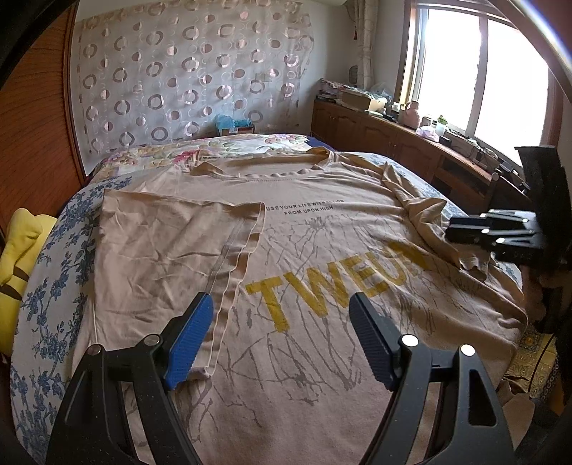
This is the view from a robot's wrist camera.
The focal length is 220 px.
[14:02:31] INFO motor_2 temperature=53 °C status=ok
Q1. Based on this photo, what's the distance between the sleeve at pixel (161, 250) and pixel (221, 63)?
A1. about 199.1 cm

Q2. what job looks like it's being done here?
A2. it looks like someone is folding a garment with grippers.

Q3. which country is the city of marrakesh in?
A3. morocco

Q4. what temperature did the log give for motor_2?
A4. 53 °C

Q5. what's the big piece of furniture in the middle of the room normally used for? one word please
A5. sleeping

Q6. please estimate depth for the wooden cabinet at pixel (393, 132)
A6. about 129.0 cm

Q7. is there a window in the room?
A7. yes, on the right side

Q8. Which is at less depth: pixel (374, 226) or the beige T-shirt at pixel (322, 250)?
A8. the beige T-shirt at pixel (322, 250)

